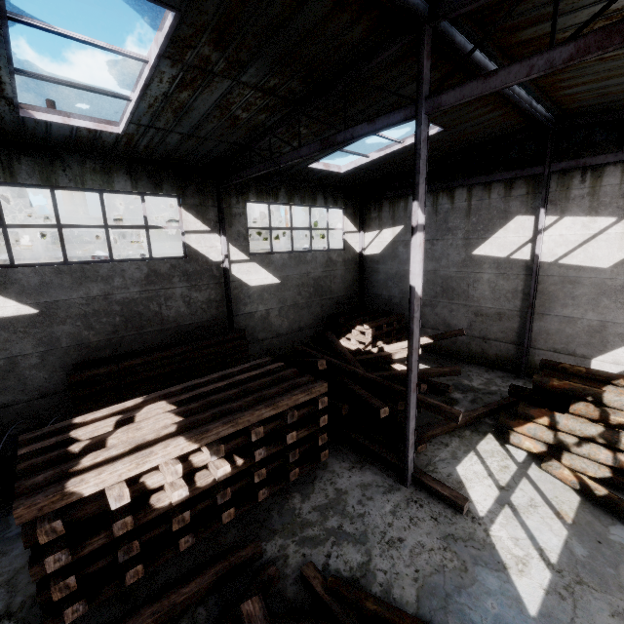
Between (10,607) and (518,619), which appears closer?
(518,619)

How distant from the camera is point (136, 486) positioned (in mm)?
4879

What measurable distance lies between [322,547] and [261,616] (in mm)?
2293

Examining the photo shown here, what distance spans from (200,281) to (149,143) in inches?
174

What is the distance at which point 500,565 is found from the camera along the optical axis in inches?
198

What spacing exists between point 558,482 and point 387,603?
4.90 metres

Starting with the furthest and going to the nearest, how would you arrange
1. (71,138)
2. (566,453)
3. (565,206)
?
(565,206) → (71,138) → (566,453)

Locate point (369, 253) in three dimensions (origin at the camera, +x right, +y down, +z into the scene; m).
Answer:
(2.99, -3.04, 16.36)

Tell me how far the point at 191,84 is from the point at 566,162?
11.0m

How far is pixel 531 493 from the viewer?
6.43m

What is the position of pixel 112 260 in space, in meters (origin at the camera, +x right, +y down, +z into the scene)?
(-6.05, -1.55, 9.46)

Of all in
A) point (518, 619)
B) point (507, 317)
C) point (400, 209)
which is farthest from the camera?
point (400, 209)

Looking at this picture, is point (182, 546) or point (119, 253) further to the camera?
point (119, 253)

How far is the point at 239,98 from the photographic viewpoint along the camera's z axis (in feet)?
22.7

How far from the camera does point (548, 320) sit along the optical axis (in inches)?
431

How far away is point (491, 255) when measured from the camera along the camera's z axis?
12.0m

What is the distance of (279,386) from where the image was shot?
708cm

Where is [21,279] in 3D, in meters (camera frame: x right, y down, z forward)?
(-7.58, -0.85, 8.16)

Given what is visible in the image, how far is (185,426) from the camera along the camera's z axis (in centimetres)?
564

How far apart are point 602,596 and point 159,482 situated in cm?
690

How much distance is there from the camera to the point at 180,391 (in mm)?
7133

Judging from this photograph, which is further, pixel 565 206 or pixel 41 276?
pixel 565 206

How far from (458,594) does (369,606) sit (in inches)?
58.4
